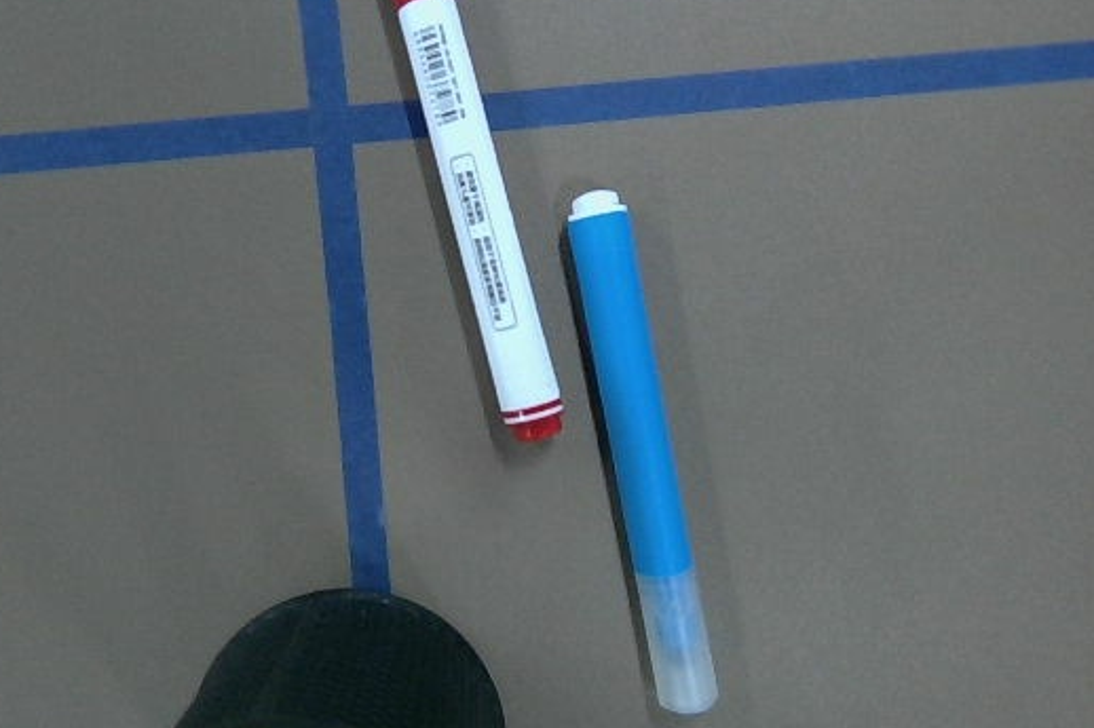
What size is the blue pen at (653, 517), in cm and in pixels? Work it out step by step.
True size: about 13.3 cm
Endpoints: (593, 193), (689, 712)
Size in the image = sqrt((689 - 593)^2 + (712 - 193)^2) = 528 px
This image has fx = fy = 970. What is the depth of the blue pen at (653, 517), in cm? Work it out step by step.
Depth = focal length * true size / size in the image = 970 * 13.3 / 528 = 24.4 cm
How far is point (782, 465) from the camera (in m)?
0.256
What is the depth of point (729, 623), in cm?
25.6
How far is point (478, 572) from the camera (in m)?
0.255
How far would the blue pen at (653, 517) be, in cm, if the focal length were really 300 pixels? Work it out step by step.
Depth = focal length * true size / size in the image = 300 * 13.3 / 528 = 7.6 cm
